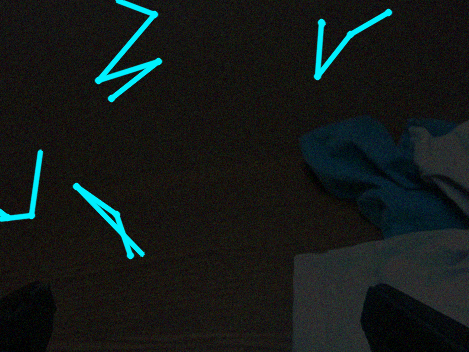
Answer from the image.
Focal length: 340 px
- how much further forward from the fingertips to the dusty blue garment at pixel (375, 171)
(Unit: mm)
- 326 millimetres
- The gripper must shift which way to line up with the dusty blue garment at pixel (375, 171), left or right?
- right
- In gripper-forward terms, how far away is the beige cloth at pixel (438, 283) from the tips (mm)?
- 106 millimetres
